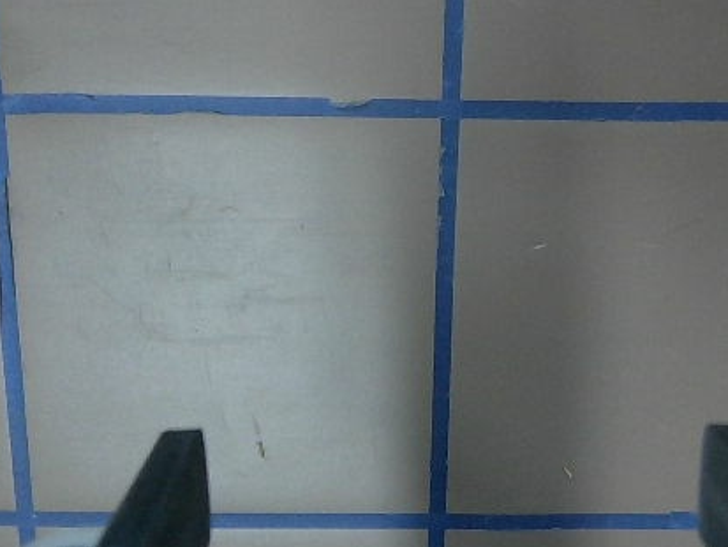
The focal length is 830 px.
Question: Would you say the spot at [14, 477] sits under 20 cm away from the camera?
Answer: no

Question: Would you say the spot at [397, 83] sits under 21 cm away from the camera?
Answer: no

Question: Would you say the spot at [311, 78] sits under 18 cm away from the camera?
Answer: no

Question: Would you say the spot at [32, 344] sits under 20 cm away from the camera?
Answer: no

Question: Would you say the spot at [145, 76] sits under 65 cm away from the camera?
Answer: yes

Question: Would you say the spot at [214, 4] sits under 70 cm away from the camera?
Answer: yes

